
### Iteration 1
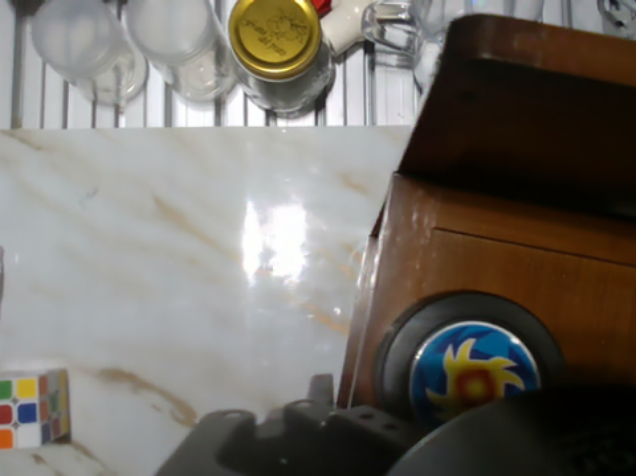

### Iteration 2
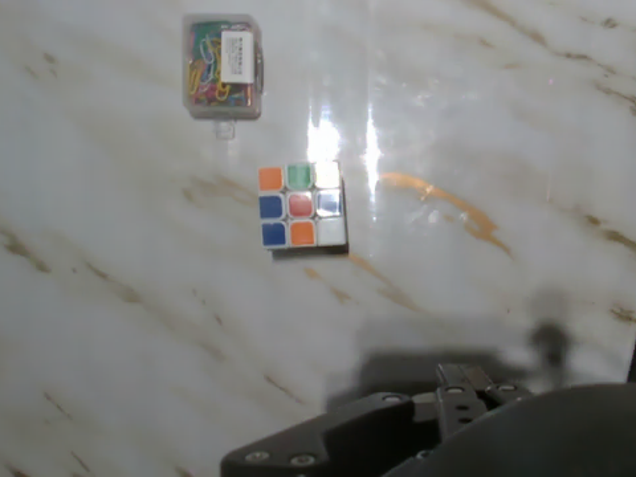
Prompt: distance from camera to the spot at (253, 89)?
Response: 0.428 m.

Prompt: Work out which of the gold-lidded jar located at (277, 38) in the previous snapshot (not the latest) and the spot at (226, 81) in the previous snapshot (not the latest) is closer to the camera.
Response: The gold-lidded jar located at (277, 38) in the previous snapshot (not the latest).

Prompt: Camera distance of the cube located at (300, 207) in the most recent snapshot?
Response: 0.385 m.

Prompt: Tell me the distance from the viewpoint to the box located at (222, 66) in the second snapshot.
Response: 0.422 m.

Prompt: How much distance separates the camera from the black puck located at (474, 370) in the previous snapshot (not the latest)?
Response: 0.223 m.

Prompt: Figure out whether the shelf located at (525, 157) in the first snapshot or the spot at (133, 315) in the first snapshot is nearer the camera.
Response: The shelf located at (525, 157) in the first snapshot.

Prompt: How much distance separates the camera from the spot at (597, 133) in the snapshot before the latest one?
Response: 0.168 m.

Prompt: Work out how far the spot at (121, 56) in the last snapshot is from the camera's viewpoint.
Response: 0.454 m.

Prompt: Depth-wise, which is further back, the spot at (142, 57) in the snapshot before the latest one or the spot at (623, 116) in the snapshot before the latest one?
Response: The spot at (142, 57) in the snapshot before the latest one.

